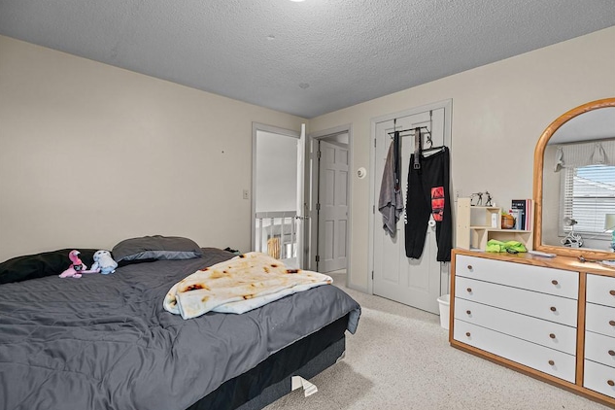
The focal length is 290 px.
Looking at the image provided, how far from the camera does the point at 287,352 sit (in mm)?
1567

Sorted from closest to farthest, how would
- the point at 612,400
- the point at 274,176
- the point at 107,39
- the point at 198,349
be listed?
1. the point at 198,349
2. the point at 612,400
3. the point at 107,39
4. the point at 274,176

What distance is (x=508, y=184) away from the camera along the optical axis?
2.61 m

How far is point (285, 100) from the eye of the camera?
3735mm

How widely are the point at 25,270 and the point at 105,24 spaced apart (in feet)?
6.08

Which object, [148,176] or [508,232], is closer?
[508,232]

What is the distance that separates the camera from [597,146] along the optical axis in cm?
218

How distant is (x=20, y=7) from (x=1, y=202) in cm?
147

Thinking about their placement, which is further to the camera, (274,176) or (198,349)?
(274,176)

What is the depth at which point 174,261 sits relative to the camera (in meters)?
2.57

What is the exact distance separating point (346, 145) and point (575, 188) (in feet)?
10.9

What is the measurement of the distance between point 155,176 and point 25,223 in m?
1.11

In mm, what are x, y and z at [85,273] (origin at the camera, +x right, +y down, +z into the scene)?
(-1676, 518, 2217)

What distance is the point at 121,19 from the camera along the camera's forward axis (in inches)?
82.6

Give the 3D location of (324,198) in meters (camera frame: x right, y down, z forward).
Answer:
(0.27, -0.10, 4.76)

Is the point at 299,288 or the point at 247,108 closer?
the point at 299,288

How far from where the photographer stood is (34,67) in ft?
8.09

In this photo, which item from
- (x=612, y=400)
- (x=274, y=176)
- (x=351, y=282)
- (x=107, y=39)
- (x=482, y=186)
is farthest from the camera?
(x=274, y=176)

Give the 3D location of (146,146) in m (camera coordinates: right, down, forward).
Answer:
(-1.69, -0.62, 3.07)

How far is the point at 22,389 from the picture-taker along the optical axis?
2.98 feet

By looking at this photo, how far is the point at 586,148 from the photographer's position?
87.6 inches

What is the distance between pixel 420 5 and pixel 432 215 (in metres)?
1.96

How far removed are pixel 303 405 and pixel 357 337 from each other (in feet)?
3.14
